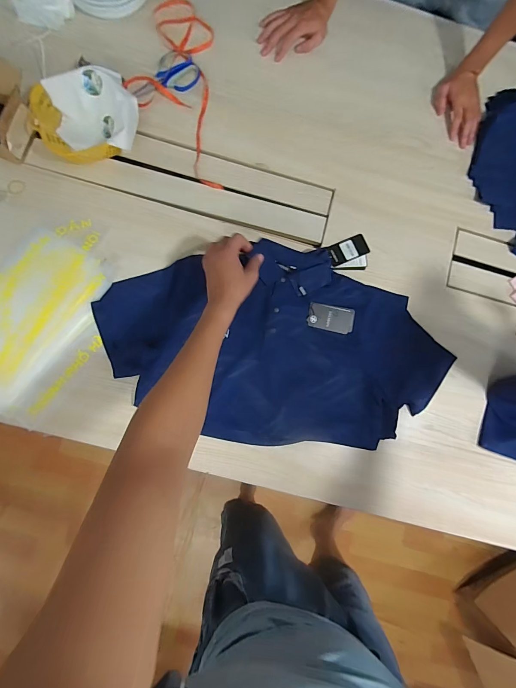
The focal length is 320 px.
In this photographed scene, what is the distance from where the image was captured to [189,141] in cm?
72.4

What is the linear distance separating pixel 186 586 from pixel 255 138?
155.9cm

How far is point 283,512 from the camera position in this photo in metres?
1.302

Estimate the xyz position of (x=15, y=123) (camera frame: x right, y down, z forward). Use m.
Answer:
(-0.480, -0.438, 0.642)

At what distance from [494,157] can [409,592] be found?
1607mm

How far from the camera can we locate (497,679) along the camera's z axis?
110.6 cm

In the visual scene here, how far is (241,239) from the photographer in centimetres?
58.3

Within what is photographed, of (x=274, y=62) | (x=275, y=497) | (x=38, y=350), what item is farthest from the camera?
(x=275, y=497)

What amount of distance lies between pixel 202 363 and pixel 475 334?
63.3cm

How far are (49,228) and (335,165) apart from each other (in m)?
0.685

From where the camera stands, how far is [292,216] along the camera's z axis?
2.498ft

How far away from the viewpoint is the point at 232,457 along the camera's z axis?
649 millimetres

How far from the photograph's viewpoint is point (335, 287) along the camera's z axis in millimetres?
696

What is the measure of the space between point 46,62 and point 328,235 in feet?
2.324

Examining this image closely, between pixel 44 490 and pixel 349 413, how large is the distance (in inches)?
52.85

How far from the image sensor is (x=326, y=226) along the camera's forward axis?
735 mm

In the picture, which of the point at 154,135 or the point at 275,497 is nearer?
the point at 154,135

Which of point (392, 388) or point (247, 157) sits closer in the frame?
point (392, 388)

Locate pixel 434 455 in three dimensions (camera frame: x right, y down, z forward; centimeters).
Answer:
(38.1, 24.0, 70.0)

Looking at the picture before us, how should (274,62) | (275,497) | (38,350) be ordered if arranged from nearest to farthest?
(38,350) < (274,62) < (275,497)

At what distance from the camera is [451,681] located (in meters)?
1.325

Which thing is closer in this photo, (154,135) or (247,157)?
(154,135)

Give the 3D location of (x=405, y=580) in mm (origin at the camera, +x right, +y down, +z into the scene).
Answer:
(621, 998, 1367)
